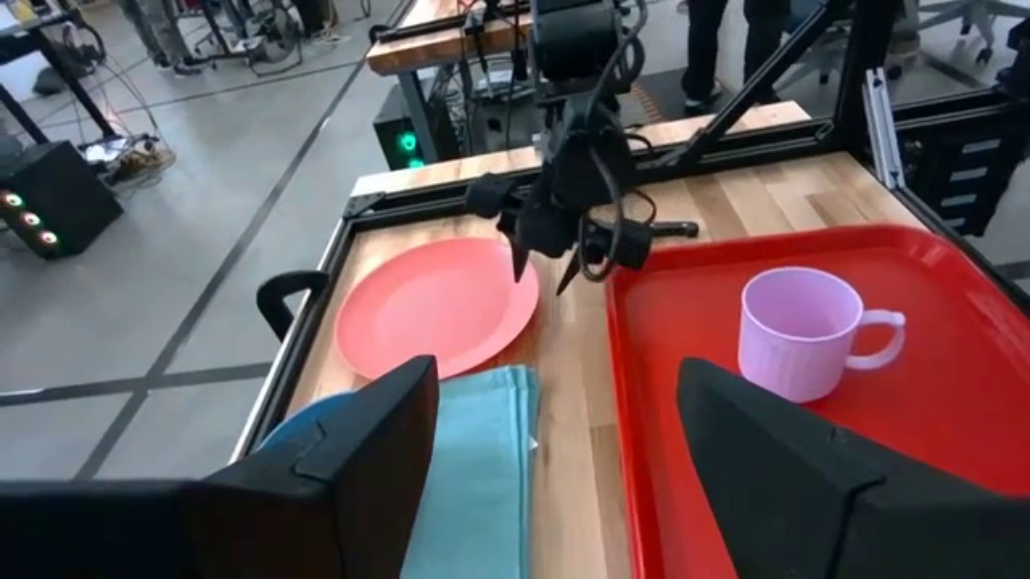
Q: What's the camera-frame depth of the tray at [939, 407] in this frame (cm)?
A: 42.8 centimetres
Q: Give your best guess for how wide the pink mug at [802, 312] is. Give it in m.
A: 0.142 metres
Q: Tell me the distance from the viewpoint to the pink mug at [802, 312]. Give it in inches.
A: 19.1 inches
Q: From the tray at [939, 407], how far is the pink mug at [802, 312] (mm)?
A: 127 millimetres
